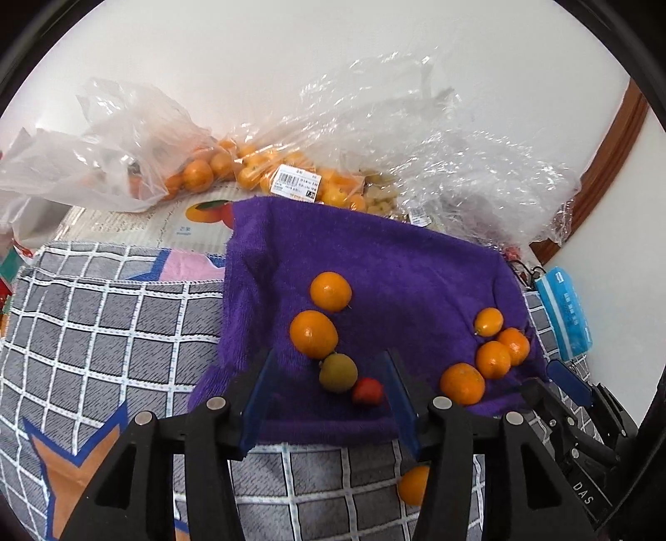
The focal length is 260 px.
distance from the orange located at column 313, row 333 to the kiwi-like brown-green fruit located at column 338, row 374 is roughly 33 mm
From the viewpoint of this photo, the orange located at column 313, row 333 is 174 mm away.
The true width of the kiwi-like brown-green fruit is 26 mm.
